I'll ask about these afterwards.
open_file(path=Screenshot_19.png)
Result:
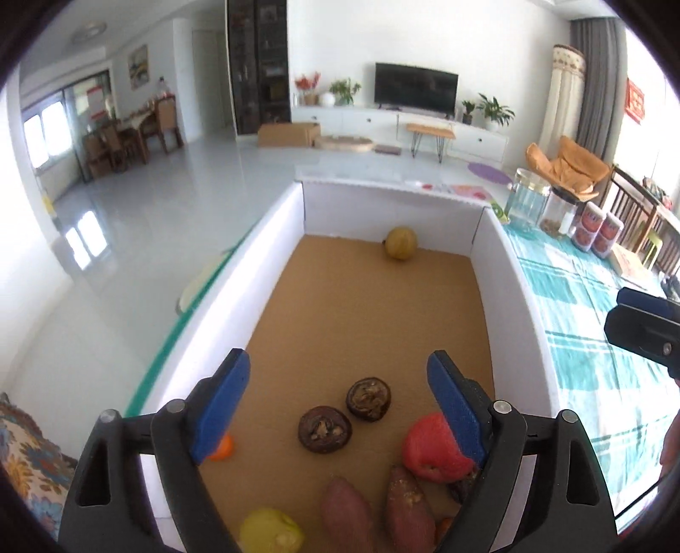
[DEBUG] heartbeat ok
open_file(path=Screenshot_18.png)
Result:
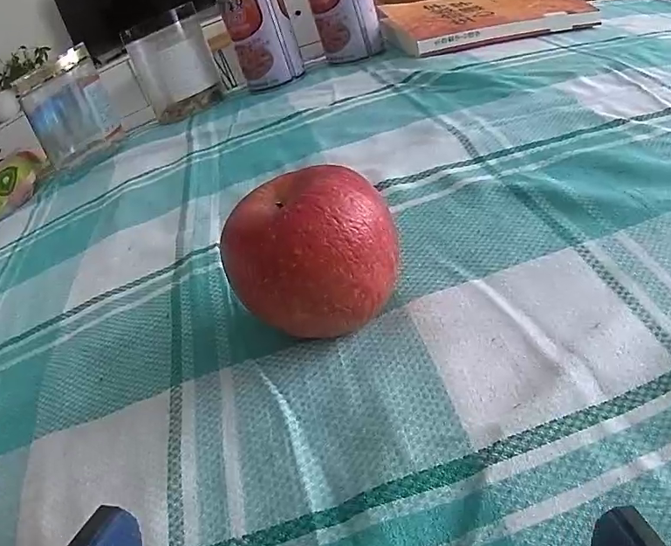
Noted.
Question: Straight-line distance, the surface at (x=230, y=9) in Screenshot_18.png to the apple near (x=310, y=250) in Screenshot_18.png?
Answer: Estimated: 40.8 centimeters.

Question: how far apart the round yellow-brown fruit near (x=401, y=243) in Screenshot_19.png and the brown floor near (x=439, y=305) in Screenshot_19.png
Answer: I get 10.1 centimeters.

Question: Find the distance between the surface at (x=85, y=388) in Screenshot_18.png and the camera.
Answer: Close to 22.7 centimeters.

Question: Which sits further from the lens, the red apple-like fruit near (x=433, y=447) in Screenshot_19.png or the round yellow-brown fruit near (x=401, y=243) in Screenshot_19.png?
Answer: The round yellow-brown fruit.

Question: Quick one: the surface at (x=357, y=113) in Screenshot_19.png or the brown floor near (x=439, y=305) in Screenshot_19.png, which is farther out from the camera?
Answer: It's the surface at (x=357, y=113) in Screenshot_19.png.

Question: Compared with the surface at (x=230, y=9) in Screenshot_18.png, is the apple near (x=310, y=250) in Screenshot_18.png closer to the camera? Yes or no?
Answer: yes

